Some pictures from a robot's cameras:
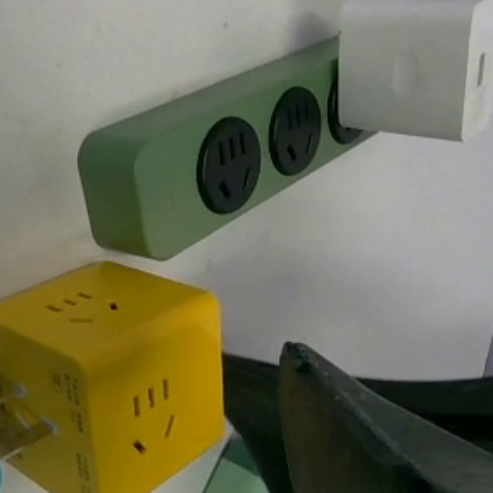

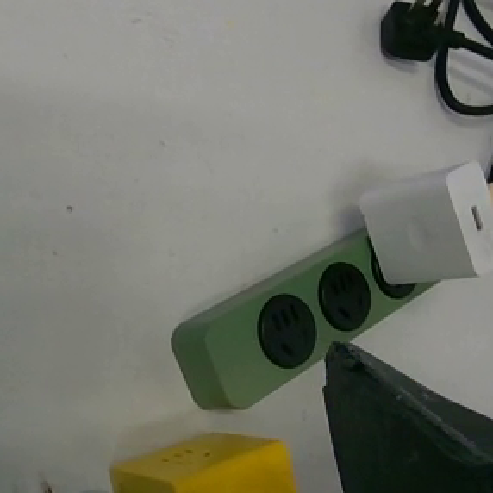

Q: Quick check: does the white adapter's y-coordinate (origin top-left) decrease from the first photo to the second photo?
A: no
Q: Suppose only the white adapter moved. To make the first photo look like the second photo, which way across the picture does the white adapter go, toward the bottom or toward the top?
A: toward the bottom
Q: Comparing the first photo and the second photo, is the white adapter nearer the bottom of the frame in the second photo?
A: yes
